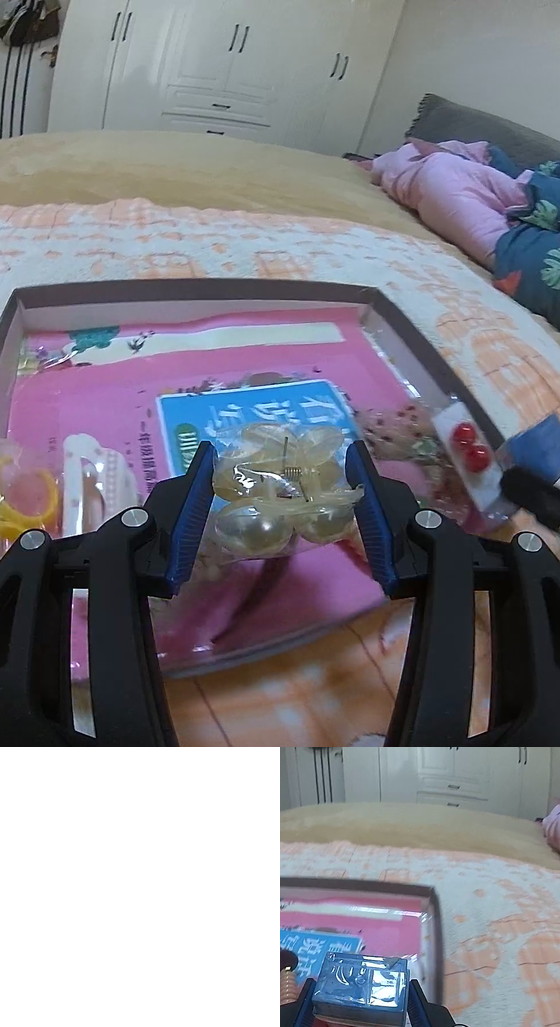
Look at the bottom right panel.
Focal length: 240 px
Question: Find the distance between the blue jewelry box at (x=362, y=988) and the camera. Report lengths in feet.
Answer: 0.3

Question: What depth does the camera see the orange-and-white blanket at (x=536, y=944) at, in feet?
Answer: 0.9

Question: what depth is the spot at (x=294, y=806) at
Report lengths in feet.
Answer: 9.8

